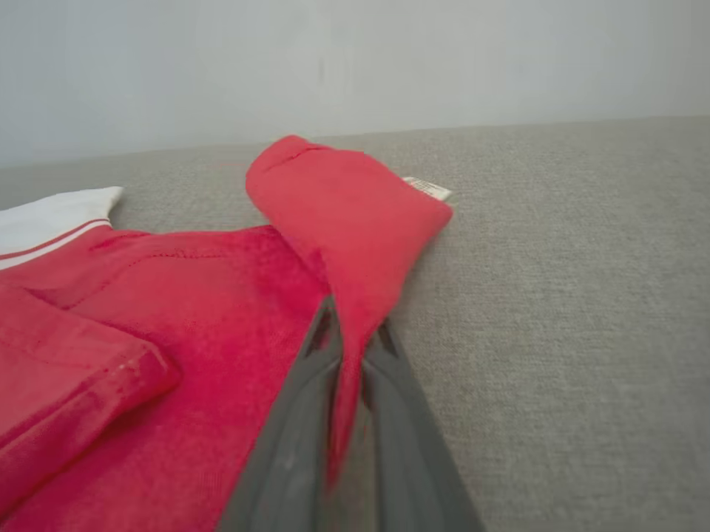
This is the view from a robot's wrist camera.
How far back from the lens is the point at [126, 61] (mm)? Format: JSON
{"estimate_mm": 377}
How far back from the lens is the point at [673, 68] (mm)? Format: JSON
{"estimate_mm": 303}
How far back from the lens is the point at [566, 258] (mm)? Format: JSON
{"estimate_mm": 135}
